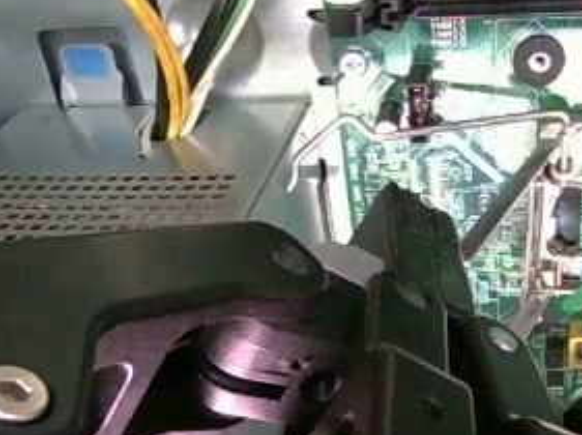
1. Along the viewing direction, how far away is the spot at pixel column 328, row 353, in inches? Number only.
4.5
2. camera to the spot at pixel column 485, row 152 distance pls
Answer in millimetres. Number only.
206
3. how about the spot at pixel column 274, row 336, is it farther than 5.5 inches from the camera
no
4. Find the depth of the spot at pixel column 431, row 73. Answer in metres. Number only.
0.198
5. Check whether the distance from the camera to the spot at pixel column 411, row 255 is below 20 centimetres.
yes
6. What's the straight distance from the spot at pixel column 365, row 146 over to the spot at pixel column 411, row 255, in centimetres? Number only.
7.9
